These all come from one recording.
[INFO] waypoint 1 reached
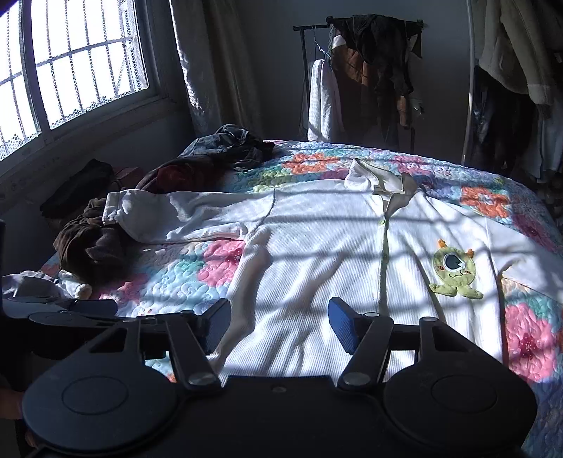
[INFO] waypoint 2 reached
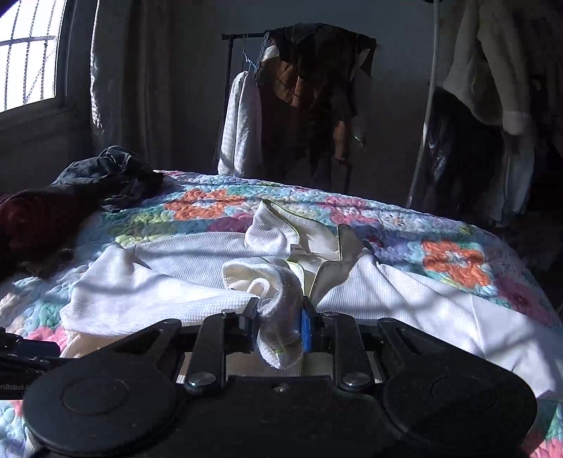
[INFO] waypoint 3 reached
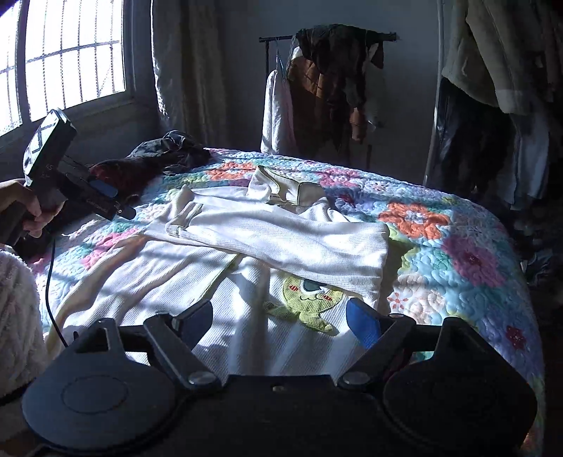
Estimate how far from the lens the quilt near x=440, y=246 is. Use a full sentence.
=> The camera is separated from the quilt near x=440, y=246 by 46.8 centimetres.
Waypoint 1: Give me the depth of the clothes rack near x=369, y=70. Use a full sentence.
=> Relative to the camera, the clothes rack near x=369, y=70 sits at a depth of 90.8 centimetres.
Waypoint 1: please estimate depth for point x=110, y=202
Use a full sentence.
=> The range from the camera to point x=110, y=202 is 57.6 centimetres.
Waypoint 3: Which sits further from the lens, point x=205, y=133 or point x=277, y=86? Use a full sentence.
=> Between point x=205, y=133 and point x=277, y=86, the one that lies farther from the camera is point x=205, y=133.
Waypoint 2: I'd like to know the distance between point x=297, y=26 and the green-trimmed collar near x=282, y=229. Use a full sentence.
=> The distance of point x=297, y=26 from the green-trimmed collar near x=282, y=229 is about 79.7 centimetres.
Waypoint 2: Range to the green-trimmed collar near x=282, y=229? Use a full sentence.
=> The green-trimmed collar near x=282, y=229 appears at a camera distance of 43.8 centimetres.
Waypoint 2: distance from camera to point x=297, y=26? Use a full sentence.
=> The depth of point x=297, y=26 is 69.9 centimetres.
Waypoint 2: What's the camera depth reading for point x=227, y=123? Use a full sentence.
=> From the lens, point x=227, y=123 is about 87.4 centimetres away.
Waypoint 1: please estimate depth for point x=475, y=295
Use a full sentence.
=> From where the picture was taken, point x=475, y=295 is about 34.9 centimetres away.
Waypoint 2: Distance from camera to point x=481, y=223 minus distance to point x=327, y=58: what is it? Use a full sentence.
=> The depth gap between point x=327, y=58 and the farther point x=481, y=223 is 17.0 centimetres.
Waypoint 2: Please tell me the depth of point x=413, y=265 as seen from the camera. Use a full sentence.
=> The camera's distance to point x=413, y=265 comes out to 43.5 centimetres.
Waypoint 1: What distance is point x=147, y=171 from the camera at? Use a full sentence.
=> From the look of it, point x=147, y=171 is 123.5 centimetres from the camera.
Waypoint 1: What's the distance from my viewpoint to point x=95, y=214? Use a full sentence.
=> In camera coordinates, point x=95, y=214 has a depth of 55.8 centimetres.
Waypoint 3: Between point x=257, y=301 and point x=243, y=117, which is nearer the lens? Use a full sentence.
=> Looking at point x=243, y=117 and point x=257, y=301, the camera sits closer to point x=257, y=301.
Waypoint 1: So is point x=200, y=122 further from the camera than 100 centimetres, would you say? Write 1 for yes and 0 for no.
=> 1
